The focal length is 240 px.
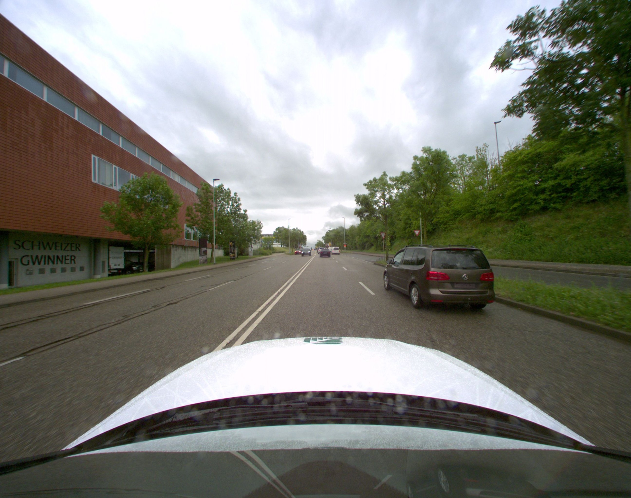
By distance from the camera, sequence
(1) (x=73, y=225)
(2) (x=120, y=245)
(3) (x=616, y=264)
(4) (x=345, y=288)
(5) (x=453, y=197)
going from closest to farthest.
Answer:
(4) (x=345, y=288) < (3) (x=616, y=264) < (1) (x=73, y=225) < (5) (x=453, y=197) < (2) (x=120, y=245)

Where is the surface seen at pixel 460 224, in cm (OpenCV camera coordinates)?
(1529, -251, 2573)

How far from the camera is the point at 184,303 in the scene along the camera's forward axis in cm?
736

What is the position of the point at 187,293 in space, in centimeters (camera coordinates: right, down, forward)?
(-524, 181, 937)

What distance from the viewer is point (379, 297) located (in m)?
7.33

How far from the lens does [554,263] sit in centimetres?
1246

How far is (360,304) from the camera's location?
21.1 feet

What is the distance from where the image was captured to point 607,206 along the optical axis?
13.1 m

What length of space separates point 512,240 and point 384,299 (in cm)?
1620

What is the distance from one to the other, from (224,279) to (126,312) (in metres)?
6.84

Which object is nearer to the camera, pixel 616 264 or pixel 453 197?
pixel 616 264

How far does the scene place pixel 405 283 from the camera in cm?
654

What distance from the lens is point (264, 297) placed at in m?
7.64

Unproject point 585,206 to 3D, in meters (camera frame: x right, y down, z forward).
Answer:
(16.06, -2.45, 14.29)

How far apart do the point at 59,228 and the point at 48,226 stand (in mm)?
817

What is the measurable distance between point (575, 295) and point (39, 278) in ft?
103

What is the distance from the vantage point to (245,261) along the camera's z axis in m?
34.6

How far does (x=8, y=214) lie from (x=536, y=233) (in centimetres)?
3544

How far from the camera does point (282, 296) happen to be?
25.6 ft

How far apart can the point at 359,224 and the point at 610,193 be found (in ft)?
199

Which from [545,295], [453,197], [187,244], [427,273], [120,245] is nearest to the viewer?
[427,273]

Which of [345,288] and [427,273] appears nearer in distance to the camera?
[427,273]

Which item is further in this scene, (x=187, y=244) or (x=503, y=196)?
(x=187, y=244)
